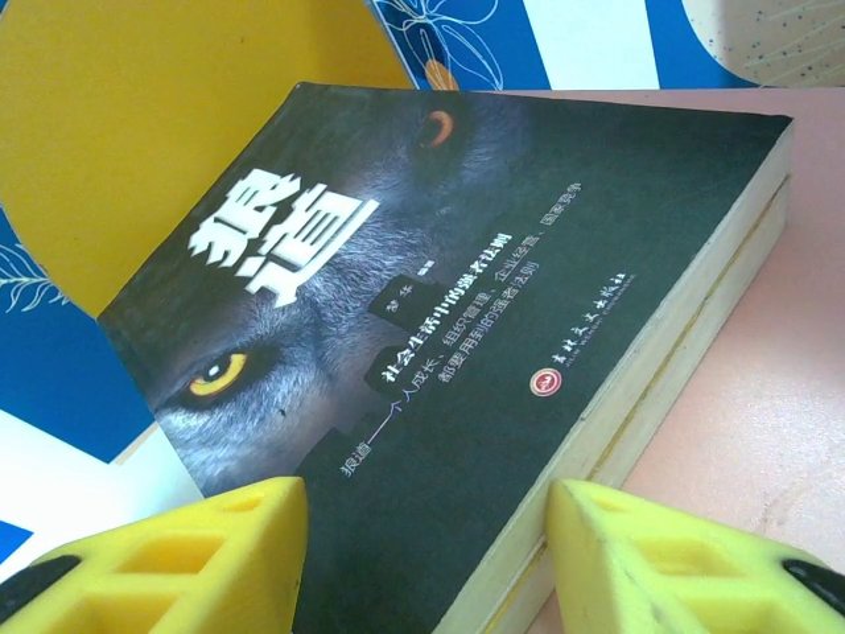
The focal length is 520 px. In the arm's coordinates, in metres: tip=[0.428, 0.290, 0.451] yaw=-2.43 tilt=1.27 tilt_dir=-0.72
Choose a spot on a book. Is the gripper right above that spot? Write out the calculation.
Book: pixel (424, 309)
Spot straight below the gripper: (427, 502)
Offset right in the picture ~ 0.000 m
Offset up in the picture ~ 0.046 m
Picture right, in the arm's axes = (cos(yaw), sin(yaw)) = (cos(-2.43), sin(-2.43)) = (-0.757, -0.653)
Picture up, in the arm's axes = (-sin(yaw), cos(yaw)) = (0.653, -0.757)
Move = offset right * picture right + offset up * picture up = 0.000 * (-0.757, -0.653) + 0.046 * (0.653, -0.757) = (0.030, -0.035) m
New position = tip + move = (0.428, 0.290) + (0.030, -0.035) = (0.458, 0.255) m
Distance to move = sqrt(0.030**2 + (-0.035)**2) = 0.046 m
Lined up (within 0.02 m)? 0.046 >= 0.02, so no
